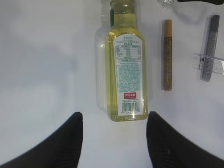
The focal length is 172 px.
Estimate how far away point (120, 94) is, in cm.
24.5
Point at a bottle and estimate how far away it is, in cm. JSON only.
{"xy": [126, 66], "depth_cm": 24.6}
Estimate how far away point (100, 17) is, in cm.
30.3
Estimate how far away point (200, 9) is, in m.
0.334
